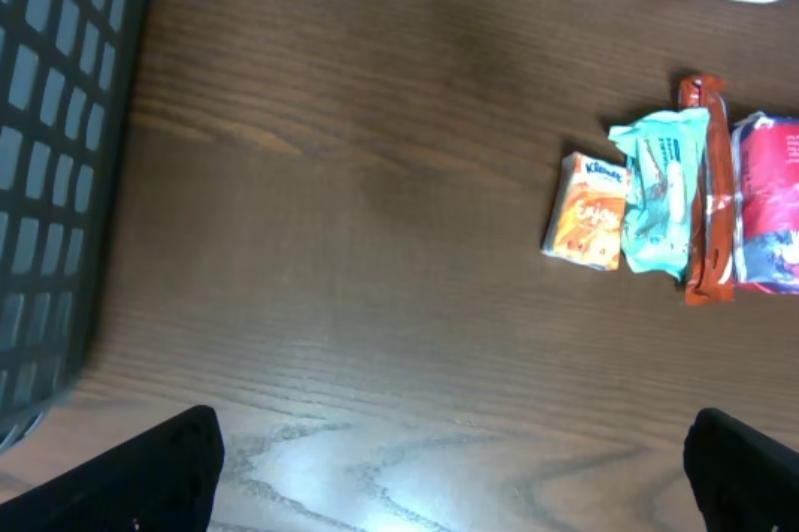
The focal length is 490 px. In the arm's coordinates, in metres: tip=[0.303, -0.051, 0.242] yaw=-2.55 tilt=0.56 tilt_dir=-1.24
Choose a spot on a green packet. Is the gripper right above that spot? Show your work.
Green packet: pixel (660, 142)
Spot straight below the gripper: (393, 341)
Gap right in the picture ≈ 0.179 m
Gap up in the picture ≈ 0.140 m
Picture right, in the arm's axes = (cos(yaw), sin(yaw)) = (cos(-2.55), sin(-2.55)) = (-0.830, -0.558)
Picture up, in the arm's axes = (-sin(yaw), cos(yaw)) = (0.558, -0.830)
Move = gap right × picture right + gap up × picture up = 0.179 × (-0.830, -0.558) + 0.140 × (0.558, -0.830) = (-0.070, -0.216) m
Target = tip + move = (0.303, -0.051) + (-0.070, -0.216) = (0.233, -0.267) m
Distance to move = √((-0.070)² + (-0.216)²) = 0.227 m
Lined up (within 0.02 m)? 0.227 ≥ 0.02, so no
